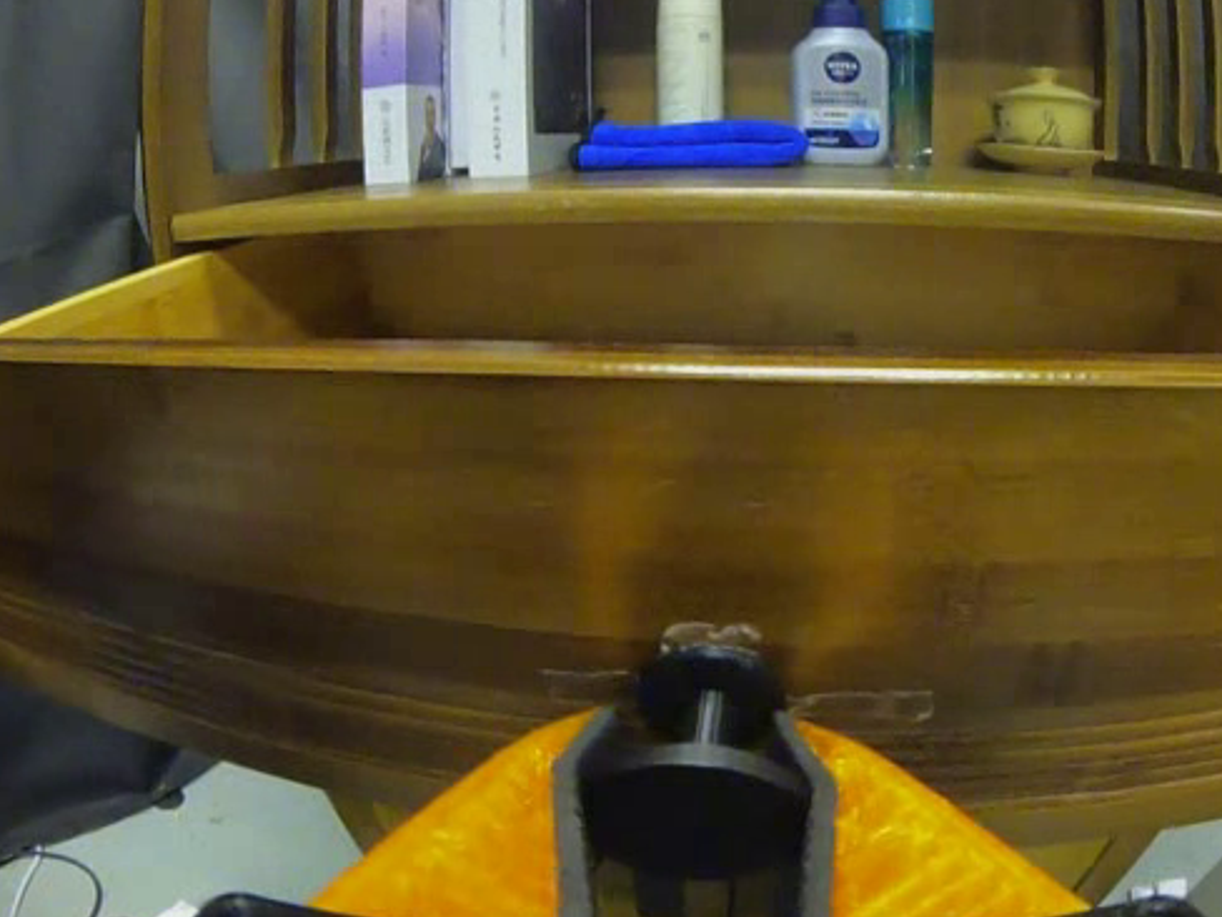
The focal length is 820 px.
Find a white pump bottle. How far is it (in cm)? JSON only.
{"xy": [689, 31], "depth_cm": 48.4}
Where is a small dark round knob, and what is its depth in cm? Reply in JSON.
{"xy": [699, 697], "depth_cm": 12.7}
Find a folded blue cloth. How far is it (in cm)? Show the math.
Pixel: (689, 144)
Opposite edges: (579, 147), (804, 142)
Size in the image = √((804 - 579)² + (147 - 142)²) = 225 px
Actual size ≈ 13.2 cm
Distance = focal length × actual size / size in the image = 820 × 13.2 / 225 = 48.1 cm
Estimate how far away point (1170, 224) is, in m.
0.269
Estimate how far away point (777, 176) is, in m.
0.352
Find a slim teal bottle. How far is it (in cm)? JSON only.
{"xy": [907, 78], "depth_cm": 49.3}
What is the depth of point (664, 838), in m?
0.107
